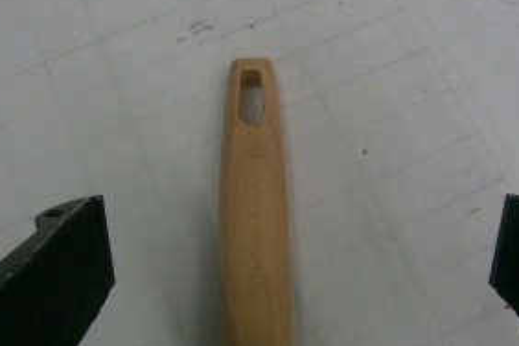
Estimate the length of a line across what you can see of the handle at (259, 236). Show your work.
Real size ≈ 2.2 cm
Opposite edges: (219, 236), (288, 236)
Size in the image = 288 - 219 = 69 px
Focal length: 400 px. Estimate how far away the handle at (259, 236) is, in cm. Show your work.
Distance = focal length × real size / size in the image = 400 × 2.2 / 69 = 12.8 cm
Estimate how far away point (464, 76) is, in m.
0.153
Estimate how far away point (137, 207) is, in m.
0.145
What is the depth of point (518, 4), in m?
0.159
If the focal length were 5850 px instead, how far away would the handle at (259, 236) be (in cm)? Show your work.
Distance = focal length × real size / size in the image = 5850 × 2.2 / 69 = 186.5 cm
